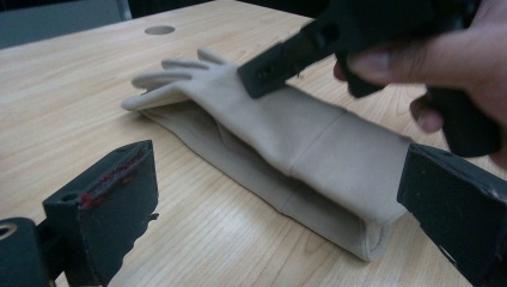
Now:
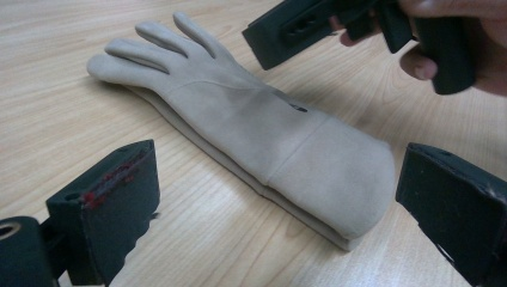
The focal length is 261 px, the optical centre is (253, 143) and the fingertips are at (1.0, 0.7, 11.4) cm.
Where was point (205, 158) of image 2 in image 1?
[226, 181]
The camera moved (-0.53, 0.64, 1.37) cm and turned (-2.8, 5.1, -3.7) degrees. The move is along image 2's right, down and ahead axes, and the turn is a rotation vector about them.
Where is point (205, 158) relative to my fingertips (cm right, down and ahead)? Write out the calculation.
In image 1: (226, 181)
Lens distortion: small
With the camera's turn undone = (226, 181) rotated by (2.8, -5.1, 3.7) degrees = (200, 166)
Shift in y = 166 - 158 = 8 px, too small to triangulate
Depth by eye ~ 17.6 cm
Right of the camera = (x - centre x) * depth / focal length = (205 - 253) * 17.6 / 261 = -3.2 cm
Down from the camera = (y - centre y) * depth / focal length = (158 - 143) * 17.6 / 261 = 1.0 cm
From the fingertips = (right, down, depth) - fingertips = (-3.2, 1.0, 17.6) - (1.0, 0.7, 11.4) = (-4.2, 0.3, 6.2) cm
Between the fingers? no
